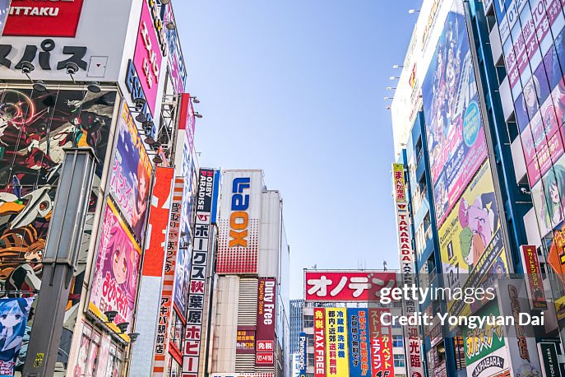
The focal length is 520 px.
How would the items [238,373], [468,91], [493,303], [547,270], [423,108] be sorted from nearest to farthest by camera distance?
1. [547,270]
2. [493,303]
3. [468,91]
4. [423,108]
5. [238,373]

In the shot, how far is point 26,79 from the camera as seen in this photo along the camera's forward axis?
25635mm

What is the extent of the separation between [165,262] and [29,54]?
46.9 ft

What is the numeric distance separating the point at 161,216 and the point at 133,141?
5654 mm

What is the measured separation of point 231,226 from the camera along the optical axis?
7218 centimetres

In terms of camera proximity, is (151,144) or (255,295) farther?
(255,295)

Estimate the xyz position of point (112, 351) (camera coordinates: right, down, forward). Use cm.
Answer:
(-859, 824, 2587)

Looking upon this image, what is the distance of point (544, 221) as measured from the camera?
2579 centimetres

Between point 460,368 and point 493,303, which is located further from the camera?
point 460,368

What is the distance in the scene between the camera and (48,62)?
2621 centimetres

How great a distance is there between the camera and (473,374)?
32.0 metres

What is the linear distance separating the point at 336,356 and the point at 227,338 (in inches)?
540

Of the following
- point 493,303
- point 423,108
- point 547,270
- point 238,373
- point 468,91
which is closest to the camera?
point 547,270

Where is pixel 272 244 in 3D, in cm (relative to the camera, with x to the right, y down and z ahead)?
(-140, 787, 7285)

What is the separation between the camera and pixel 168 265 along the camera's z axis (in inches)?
1345

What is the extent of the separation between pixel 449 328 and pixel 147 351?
23488mm

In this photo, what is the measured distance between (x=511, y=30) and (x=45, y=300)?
30.6 m

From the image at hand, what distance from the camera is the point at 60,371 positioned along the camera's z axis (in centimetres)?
1974

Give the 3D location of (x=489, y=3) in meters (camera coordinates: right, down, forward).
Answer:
(14.26, -12.67, 36.26)

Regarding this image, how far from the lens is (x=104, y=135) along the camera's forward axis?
81.0 feet

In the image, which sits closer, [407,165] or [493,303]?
[493,303]

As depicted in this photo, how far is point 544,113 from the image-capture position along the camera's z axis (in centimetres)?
2628

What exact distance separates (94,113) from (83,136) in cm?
145
